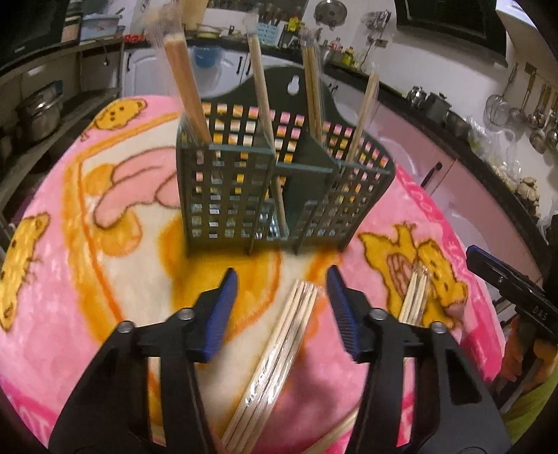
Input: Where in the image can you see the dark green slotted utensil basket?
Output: <243, 188>
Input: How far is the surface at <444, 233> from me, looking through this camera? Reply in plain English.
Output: The camera is 13.8 in from the surface at <444, 233>.
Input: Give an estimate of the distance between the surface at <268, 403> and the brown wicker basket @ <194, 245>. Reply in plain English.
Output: I can't find the brown wicker basket in this picture.
